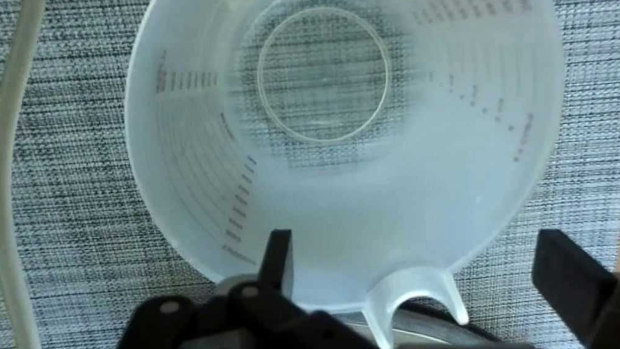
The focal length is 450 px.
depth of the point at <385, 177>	10 inches
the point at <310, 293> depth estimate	7 inches
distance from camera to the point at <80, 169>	10 inches
